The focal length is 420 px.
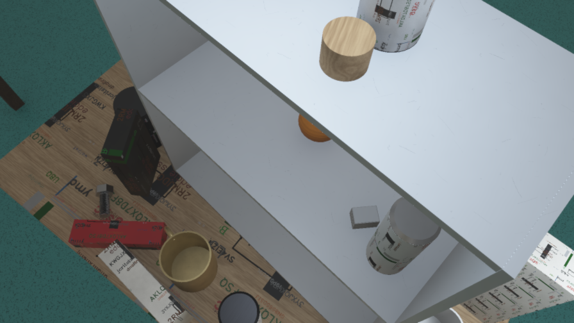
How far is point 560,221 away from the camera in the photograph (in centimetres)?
172.5

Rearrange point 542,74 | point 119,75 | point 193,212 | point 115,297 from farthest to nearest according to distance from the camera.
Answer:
point 115,297 → point 119,75 → point 193,212 → point 542,74

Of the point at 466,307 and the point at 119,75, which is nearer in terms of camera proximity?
the point at 466,307

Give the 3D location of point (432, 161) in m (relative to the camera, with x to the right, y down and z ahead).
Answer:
(0.099, 0.000, 0.288)

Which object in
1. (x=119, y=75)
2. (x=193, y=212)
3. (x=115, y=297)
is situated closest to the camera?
(x=193, y=212)

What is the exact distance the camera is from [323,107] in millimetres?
307

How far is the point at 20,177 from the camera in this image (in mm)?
896

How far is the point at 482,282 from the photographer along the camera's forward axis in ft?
0.920

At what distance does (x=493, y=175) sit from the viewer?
0.931 ft

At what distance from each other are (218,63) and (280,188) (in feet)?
0.795

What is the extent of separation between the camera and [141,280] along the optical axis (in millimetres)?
717

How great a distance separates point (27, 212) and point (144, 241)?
46.56 inches

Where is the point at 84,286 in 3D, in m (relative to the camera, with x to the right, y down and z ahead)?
(-0.748, 0.461, 1.565)

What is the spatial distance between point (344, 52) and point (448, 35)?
10.5cm

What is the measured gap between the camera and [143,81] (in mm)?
654

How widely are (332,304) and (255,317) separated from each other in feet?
0.594

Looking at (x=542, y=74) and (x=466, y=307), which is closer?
(x=542, y=74)

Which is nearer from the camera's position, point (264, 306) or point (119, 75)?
point (264, 306)

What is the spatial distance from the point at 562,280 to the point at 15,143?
202.5cm

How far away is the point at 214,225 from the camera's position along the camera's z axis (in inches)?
33.69

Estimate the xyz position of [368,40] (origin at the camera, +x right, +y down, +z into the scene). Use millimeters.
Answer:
(58, -86, 301)

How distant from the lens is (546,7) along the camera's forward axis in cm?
231.1

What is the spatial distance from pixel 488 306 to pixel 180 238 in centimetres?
55.1
